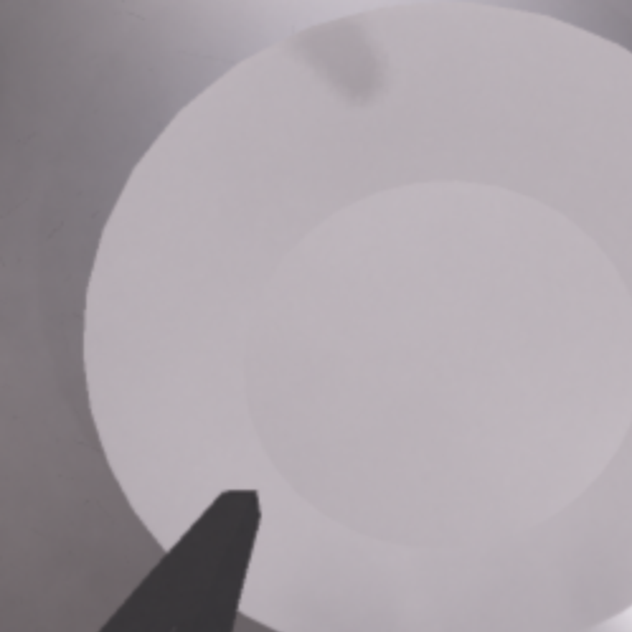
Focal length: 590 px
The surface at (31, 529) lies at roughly 24.7 cm from the camera.
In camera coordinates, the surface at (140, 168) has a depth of 16.6 cm.
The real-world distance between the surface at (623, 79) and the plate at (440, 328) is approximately 9.6 cm.
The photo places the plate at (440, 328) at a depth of 18.8 cm.
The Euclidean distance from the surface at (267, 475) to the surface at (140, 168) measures 11.7 cm.
